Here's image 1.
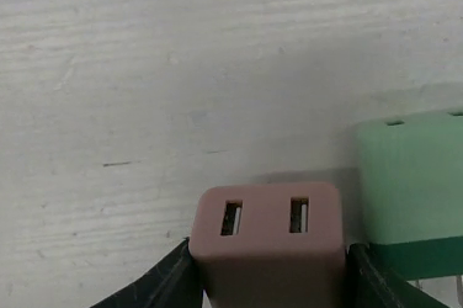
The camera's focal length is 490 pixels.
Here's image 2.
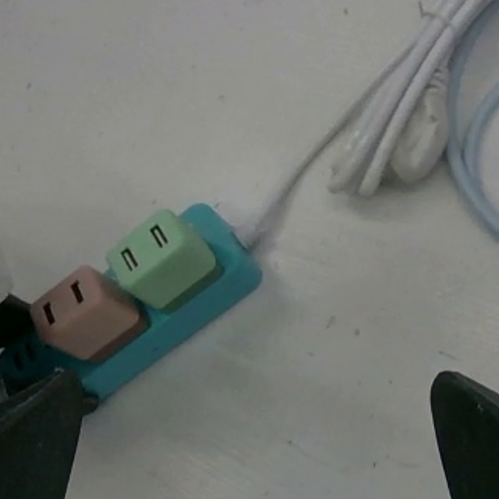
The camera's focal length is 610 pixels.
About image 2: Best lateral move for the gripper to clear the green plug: right.
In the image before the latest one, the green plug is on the right.
